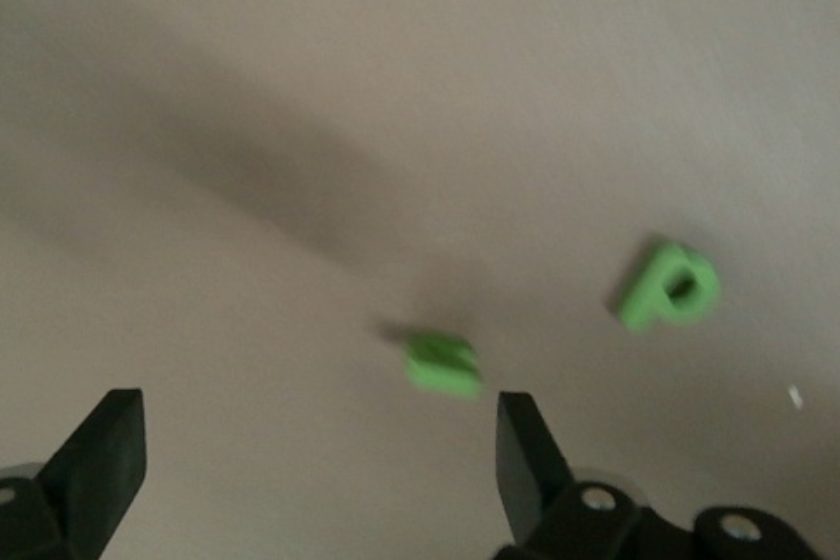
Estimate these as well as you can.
1. Depth estimate for the small green letter at (444,362), please. (in m)
0.228m from the camera.
2. will need to grip the small green letter at (444,362), how wide is it
(in m)
roughly 0.024m
